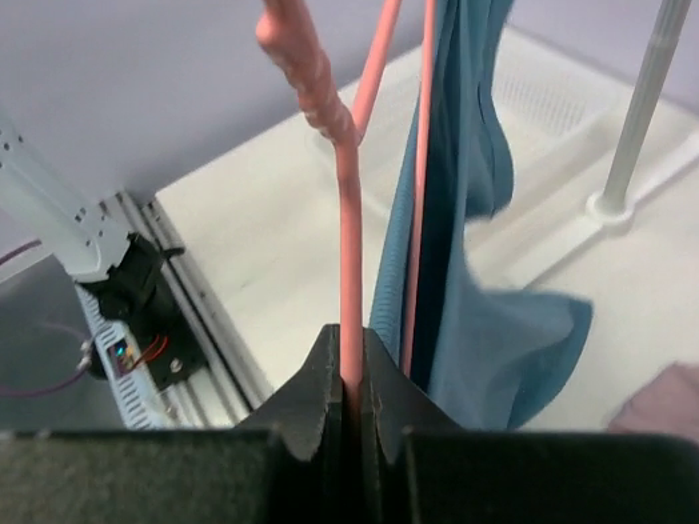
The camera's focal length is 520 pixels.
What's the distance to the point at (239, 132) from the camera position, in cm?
roughly 94.6 cm
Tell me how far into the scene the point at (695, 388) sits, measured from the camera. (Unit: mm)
roughly 497 mm
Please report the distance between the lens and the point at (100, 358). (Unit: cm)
roughly 68.6 cm
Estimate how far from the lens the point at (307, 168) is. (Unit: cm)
roughly 83.0 cm
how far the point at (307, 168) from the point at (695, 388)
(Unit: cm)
roughly 58.9 cm
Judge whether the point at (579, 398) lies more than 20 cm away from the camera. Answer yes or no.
yes
